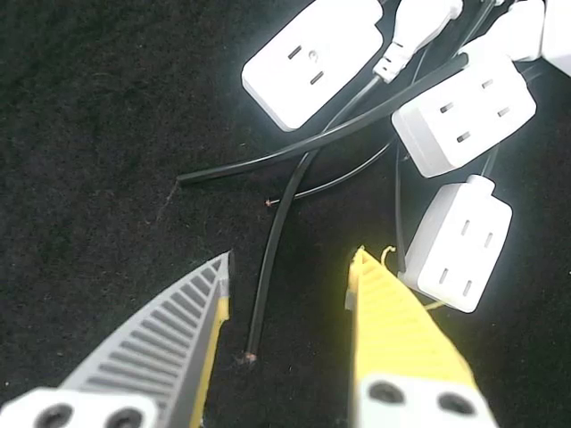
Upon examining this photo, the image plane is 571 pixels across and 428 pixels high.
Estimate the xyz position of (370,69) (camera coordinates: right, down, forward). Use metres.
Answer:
(0.039, -0.056, 0.165)

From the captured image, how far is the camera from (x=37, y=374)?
0.162 metres

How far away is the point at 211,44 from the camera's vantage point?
0.159 meters

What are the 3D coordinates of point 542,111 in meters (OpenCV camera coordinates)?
(0.119, -0.044, 0.182)

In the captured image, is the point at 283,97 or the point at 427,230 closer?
the point at 283,97

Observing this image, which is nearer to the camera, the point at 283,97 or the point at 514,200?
the point at 283,97

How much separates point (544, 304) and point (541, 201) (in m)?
0.049

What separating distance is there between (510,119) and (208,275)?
119 mm

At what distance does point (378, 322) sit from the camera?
10.1cm

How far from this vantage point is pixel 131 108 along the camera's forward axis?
158mm

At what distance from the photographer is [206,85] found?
16.0 centimetres

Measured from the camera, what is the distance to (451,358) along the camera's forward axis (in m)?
0.088

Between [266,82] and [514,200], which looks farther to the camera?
[514,200]

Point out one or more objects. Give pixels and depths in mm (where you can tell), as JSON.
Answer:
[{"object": "outlet blocks", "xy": [325, 49], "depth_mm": 143}, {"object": "black cord", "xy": [277, 242]}]

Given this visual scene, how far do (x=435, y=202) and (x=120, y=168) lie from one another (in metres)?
0.130

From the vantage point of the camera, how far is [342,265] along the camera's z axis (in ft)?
0.573

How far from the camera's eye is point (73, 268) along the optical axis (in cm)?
16.0

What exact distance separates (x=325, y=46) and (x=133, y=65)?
73mm
